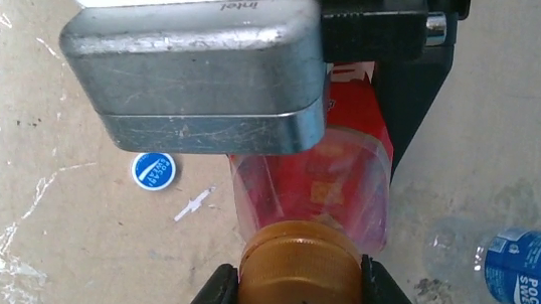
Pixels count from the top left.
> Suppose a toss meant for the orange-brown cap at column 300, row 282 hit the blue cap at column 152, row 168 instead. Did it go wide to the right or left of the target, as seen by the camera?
left
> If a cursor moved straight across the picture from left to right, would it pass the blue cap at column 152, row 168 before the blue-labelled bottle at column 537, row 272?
yes
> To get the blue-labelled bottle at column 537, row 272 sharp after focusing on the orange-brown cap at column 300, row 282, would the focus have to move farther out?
yes
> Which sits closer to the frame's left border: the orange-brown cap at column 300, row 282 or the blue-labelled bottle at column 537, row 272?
the orange-brown cap
